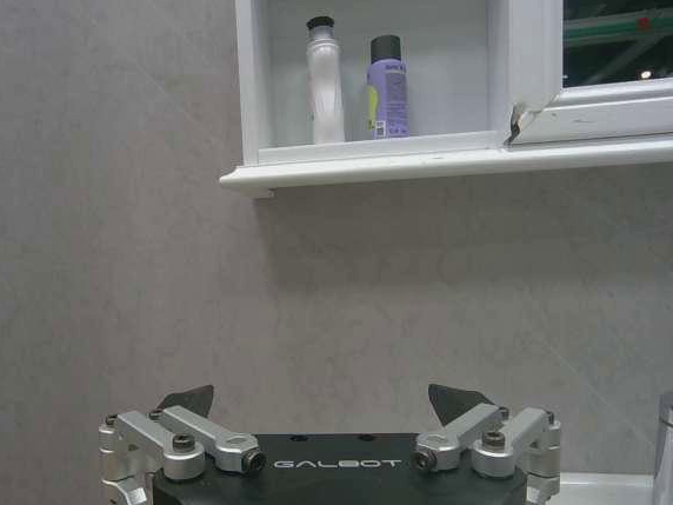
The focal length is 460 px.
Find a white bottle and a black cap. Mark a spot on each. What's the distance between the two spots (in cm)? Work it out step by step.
White bottle: at (324, 52), depth ≈ 49.5 cm
Black cap: at (386, 46), depth ≈ 49.2 cm
Difference across the image ≈ 6.7 cm
Depth difference = 49.5 - 49.2 = 0.3 cm
Distance = sqrt(difference across the image^2 + depth difference^2) = sqrt(6.7^2 + 0.3^2) = 6.7 cm
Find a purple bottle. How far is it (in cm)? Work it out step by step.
Pixel: (386, 74)
Edges: (369, 87), (406, 86)
Apparent span = sqrt((406 - 369)^2 + (87 - 86)^2) = 37 px
True span ≈ 4.0 cm
Depth = focal length * true span / apparent span = 460 * 4.0 / 37 = 49.7 cm
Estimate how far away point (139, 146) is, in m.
0.611
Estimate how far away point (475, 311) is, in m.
0.558
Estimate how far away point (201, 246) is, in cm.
60.9
